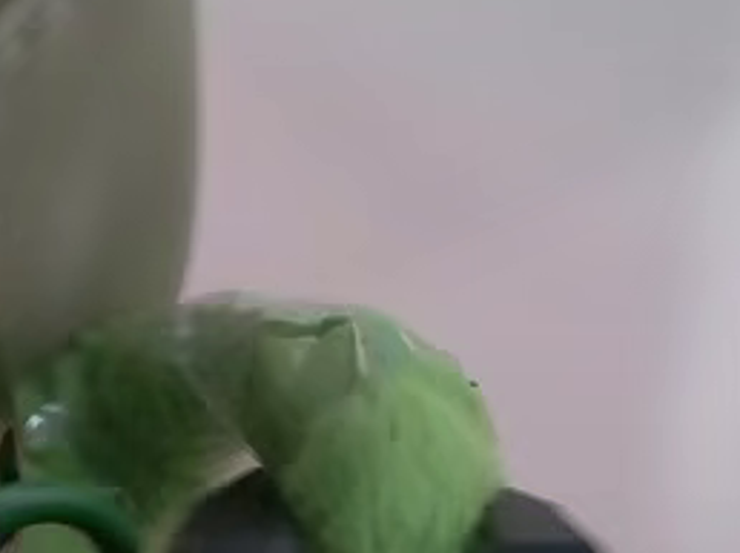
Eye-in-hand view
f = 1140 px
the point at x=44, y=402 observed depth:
0.101 meters
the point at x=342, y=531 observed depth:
0.072 meters
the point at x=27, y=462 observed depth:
0.094 meters
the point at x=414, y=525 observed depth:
0.073 meters
